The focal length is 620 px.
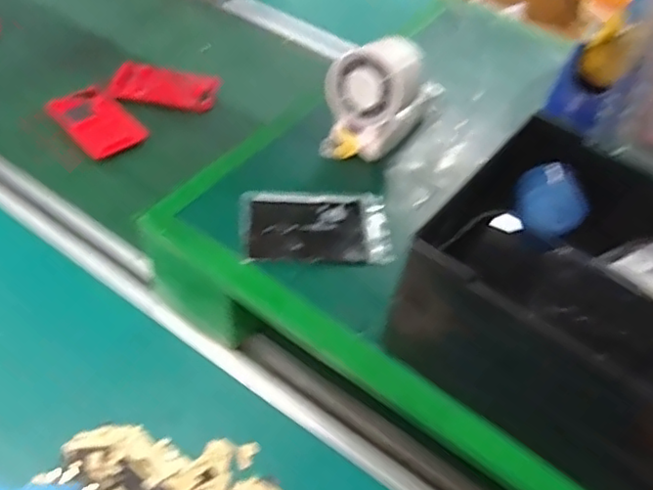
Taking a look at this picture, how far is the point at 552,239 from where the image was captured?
0.42 metres

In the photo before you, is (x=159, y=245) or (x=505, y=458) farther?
(x=159, y=245)

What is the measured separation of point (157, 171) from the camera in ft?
2.18

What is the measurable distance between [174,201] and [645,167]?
33.3 centimetres

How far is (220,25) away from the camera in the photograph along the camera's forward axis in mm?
822

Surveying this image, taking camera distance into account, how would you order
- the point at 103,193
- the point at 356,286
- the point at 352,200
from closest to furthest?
the point at 356,286 < the point at 352,200 < the point at 103,193

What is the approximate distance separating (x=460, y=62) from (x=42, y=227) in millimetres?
451

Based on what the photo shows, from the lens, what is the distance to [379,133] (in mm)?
519

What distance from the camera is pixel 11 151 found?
2.275 ft

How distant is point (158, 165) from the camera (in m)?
0.66

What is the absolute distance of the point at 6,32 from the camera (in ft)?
2.62

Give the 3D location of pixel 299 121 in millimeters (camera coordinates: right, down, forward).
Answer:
(-25, -112, 563)

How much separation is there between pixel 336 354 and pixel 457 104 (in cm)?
29.8

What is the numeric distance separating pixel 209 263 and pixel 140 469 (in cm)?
16.2

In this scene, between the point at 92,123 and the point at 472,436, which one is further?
the point at 92,123

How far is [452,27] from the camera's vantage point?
694 mm

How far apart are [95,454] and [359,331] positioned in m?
0.22

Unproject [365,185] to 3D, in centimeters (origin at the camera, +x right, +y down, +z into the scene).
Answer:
(3.3, -5.1, 52.8)

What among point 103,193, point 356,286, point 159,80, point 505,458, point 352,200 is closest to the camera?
point 505,458

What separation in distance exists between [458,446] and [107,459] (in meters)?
0.25

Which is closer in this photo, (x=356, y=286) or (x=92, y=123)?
(x=356, y=286)

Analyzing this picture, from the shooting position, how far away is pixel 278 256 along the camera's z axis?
45.5cm

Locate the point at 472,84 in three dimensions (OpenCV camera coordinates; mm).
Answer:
(145, -160, 624)
